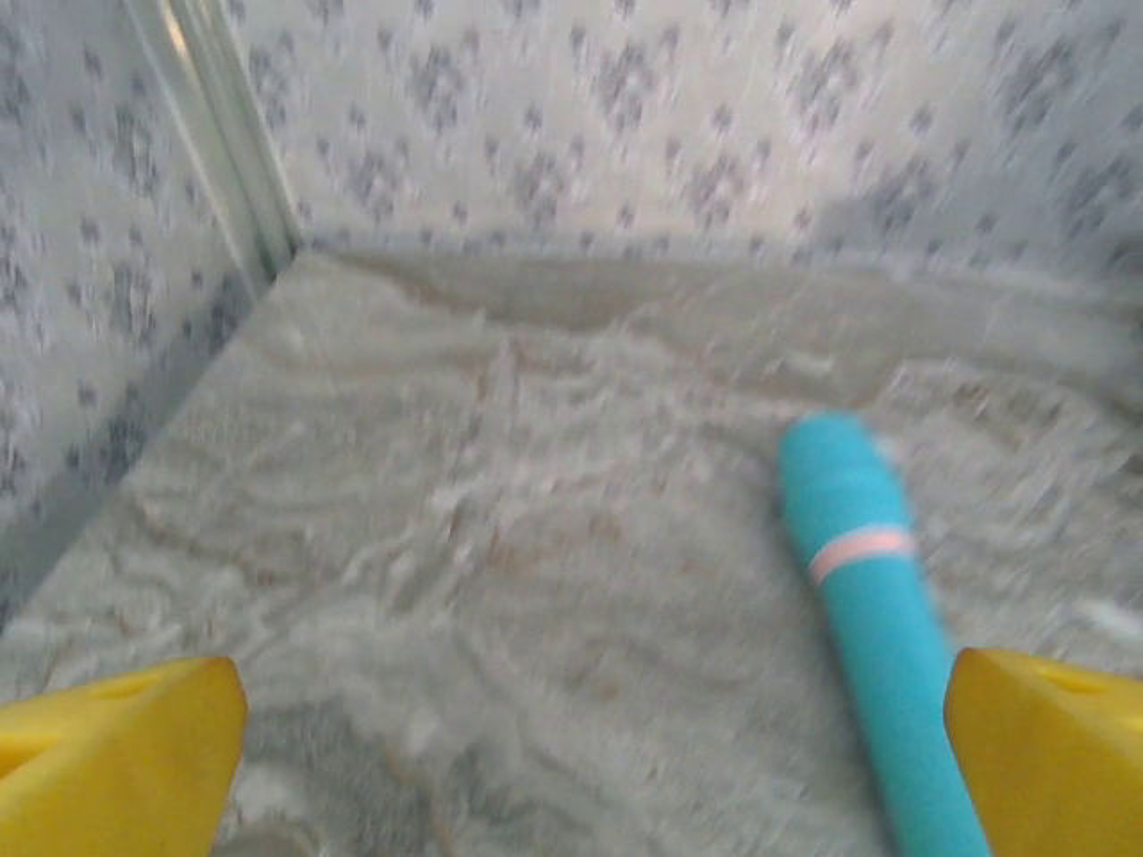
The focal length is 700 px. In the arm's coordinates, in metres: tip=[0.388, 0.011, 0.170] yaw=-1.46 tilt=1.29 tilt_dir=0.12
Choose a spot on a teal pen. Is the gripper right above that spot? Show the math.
Teal pen: pixel (847, 513)
Spot straight below the gripper: below the image
Gap right in the image ≈ 0.091 m
Gap up in the image ≈ 0.124 m
Image right, in the arm's axes = (cos(yaw), sin(yaw)) = (cos(-1.46), sin(-1.46)) = (0.111, -0.994)
Image up, in the arm's axes = (-sin(yaw), cos(yaw)) = (0.994, 0.111)
Move = gap right × image right + gap up × image up = 0.091 × (0.111, -0.994) + 0.124 × (0.994, 0.111) = (0.133, -0.077) m
Target = tip + move = (0.388, 0.011) + (0.133, -0.077) = (0.521, -0.066) m
Distance to move = √(0.133² + (-0.077)²) = 0.154 m
Lined up (within 0.02 m)? 0.154 ≥ 0.02, so no
